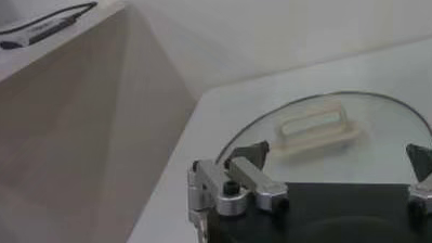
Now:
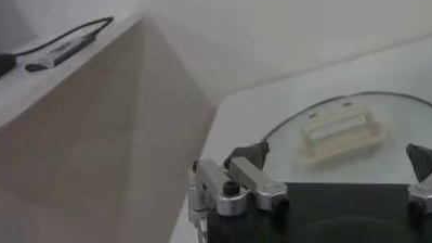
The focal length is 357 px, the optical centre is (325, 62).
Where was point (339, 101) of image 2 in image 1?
[316, 99]
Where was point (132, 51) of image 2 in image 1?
[115, 39]
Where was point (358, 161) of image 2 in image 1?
[331, 157]
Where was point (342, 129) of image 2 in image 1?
[316, 124]
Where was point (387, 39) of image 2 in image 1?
[371, 41]
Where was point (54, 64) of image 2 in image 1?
[30, 43]
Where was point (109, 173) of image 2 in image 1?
[85, 161]
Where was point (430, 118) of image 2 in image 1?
[405, 119]
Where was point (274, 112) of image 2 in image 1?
[253, 107]
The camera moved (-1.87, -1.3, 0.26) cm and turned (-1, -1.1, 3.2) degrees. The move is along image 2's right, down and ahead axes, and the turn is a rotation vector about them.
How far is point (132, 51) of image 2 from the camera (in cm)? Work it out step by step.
Same point in image 1: (115, 39)
Lens distortion: small
With the camera's turn undone = (115, 39) rotated by (1, 1.1, -3.2) degrees = (123, 44)
Parallax in x = 123 - 132 = -9 px, too small to triangulate
Depth by eye ~ 64.9 cm
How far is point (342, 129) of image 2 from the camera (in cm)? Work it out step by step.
Same point in image 1: (316, 124)
Lens distortion: small
With the camera's turn undone = (316, 124) rotated by (1, 1.1, -3.2) degrees = (326, 118)
Parallax in x = 326 - 342 = -16 px
Pixels from centre = 326 - 325 = 1 px
Depth = (focal length * move right - pixels from centre * move ahead) / parallax = (357 * (-1.87) - 1 * 0.26) / (-16) = (-667.59 - 0.26) / (-16) = -667.85 / (-16) = 41.7 cm
